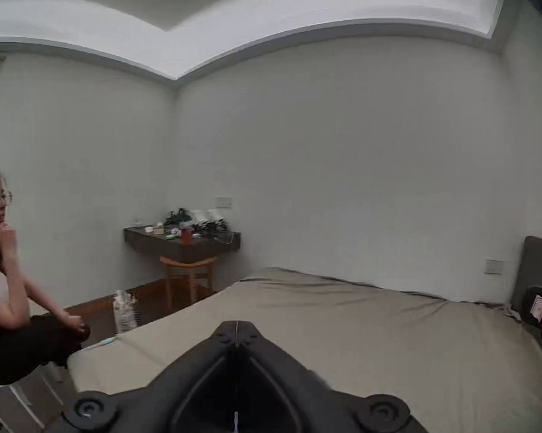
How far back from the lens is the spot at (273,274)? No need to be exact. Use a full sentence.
The spot at (273,274) appears at a camera distance of 149 cm.
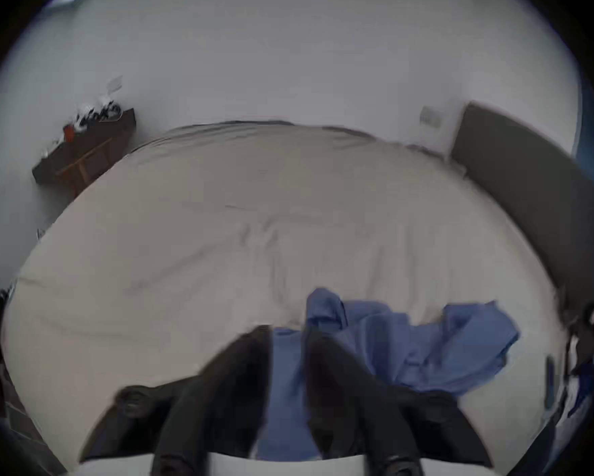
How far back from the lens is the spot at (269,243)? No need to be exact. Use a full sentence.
The spot at (269,243) appears at a camera distance of 32 cm.
